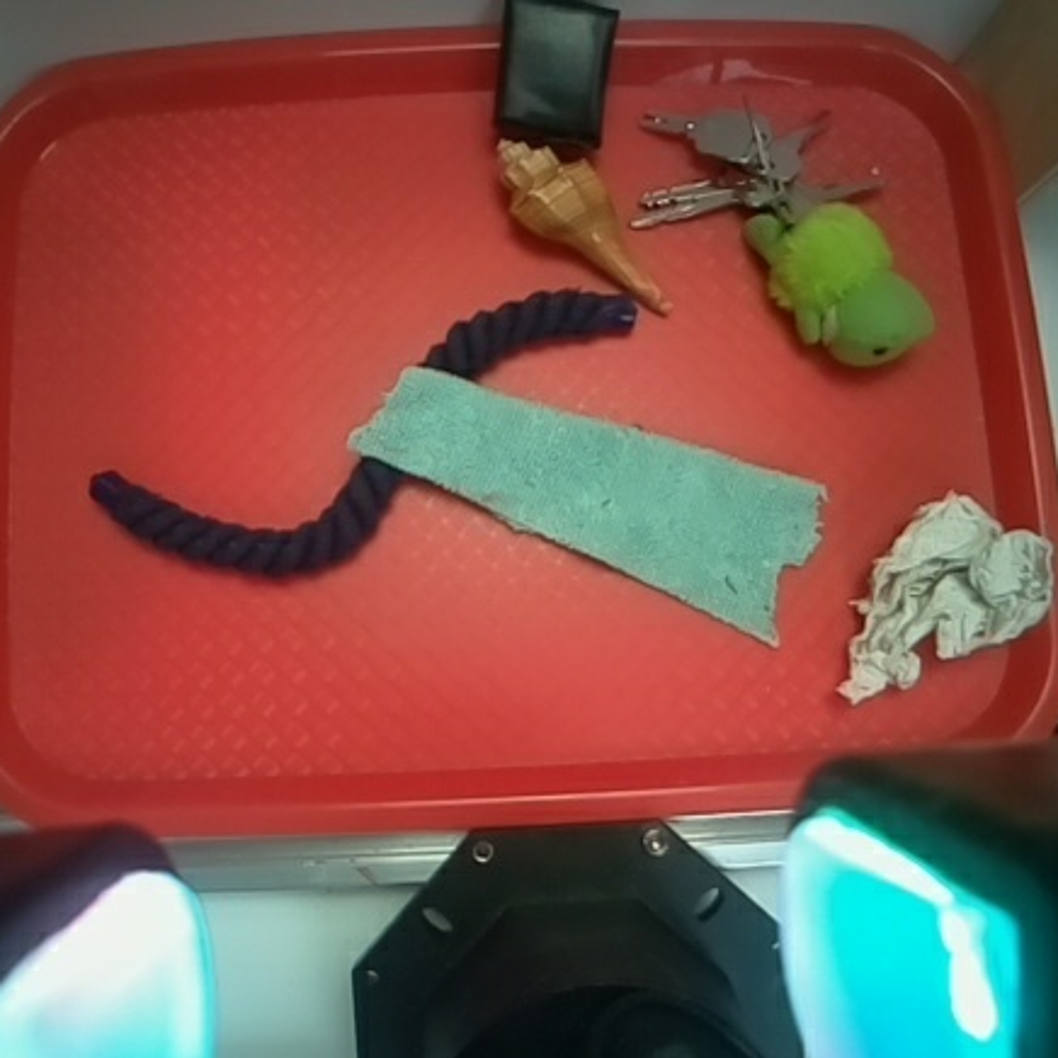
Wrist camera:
Check whether the width of the paper at pixel (950, 593) is under 11cm. Answer yes or no. Answer: Yes
From this vantage point, how far off is the cloth at pixel (605, 491) in centimetres? Answer: ~29.0cm
distance the paper at pixel (950, 593) and the cloth at pixel (605, 491)
(in centimetres) Answer: ~12.4cm
